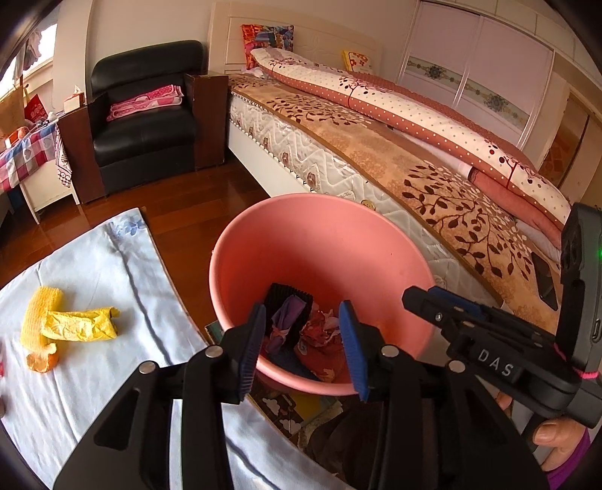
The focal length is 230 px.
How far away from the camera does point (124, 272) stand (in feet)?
0.61

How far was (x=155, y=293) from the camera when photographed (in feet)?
0.60

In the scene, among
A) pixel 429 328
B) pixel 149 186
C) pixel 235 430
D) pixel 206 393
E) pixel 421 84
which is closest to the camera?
pixel 206 393

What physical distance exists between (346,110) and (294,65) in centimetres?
52.2

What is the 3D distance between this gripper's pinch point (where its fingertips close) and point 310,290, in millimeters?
258

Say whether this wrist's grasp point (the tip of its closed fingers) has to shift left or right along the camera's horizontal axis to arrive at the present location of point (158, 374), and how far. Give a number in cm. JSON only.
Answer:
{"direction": "left", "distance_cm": 5.0}

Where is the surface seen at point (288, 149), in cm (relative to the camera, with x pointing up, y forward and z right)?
(33.6, 73.5, -4.6)

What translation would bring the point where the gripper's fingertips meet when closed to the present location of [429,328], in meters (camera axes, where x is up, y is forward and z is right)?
(-0.038, 0.049, 0.116)

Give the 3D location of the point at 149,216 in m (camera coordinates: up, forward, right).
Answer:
(0.148, 0.900, -0.705)

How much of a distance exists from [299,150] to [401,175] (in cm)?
35.5

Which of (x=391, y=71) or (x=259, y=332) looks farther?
(x=391, y=71)

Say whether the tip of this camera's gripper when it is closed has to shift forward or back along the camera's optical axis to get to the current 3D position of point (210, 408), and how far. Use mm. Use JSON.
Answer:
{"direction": "back", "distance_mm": 81}

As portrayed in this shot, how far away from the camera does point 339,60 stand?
5.161 ft

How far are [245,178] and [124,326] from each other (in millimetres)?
1151

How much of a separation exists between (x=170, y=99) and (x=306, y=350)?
1.40m

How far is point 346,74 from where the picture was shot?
136.2 cm

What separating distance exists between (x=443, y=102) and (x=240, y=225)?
292.6cm

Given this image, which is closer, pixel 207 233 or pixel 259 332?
pixel 259 332

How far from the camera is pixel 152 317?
6.60 inches

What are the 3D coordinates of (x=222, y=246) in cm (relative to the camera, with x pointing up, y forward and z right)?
(0.2, 20.3, -7.2)

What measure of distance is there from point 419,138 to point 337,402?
0.72 m

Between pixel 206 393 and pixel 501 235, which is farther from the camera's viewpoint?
pixel 501 235

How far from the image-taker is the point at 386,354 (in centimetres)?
7.4

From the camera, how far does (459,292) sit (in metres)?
0.39

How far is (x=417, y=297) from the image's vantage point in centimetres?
14.9

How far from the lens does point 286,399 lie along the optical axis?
31.7 cm

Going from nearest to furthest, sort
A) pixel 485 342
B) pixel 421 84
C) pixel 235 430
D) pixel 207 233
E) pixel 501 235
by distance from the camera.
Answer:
pixel 485 342
pixel 235 430
pixel 501 235
pixel 207 233
pixel 421 84
